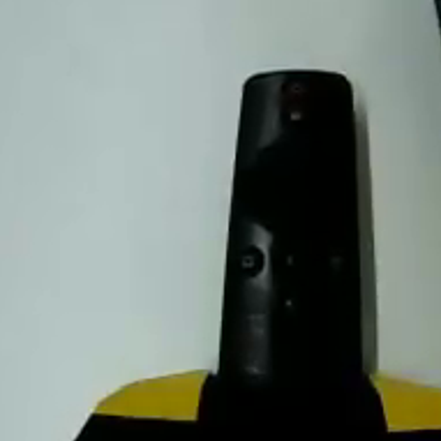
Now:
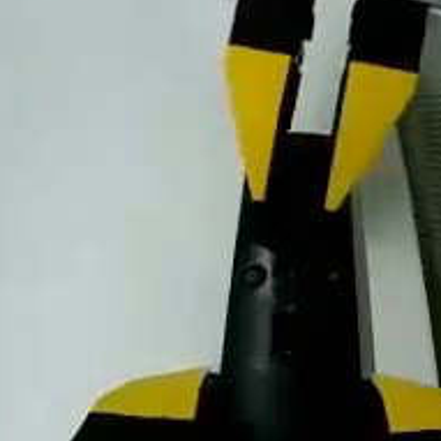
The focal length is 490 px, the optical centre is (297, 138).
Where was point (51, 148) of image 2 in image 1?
[57, 91]
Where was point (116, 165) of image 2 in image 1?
[128, 107]
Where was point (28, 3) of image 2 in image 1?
out of view
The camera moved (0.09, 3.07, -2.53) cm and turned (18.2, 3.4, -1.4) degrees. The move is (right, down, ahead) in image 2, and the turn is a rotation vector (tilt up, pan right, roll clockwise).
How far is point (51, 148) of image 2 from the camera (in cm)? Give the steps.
Match in image 1: (57, 91)
Lens distortion: too large to triangulate
Estimated depth ≈ 19.9 cm
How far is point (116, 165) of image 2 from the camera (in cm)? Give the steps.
Match in image 1: (128, 107)
Lens distortion: too large to triangulate
Estimated depth ≈ 19.4 cm
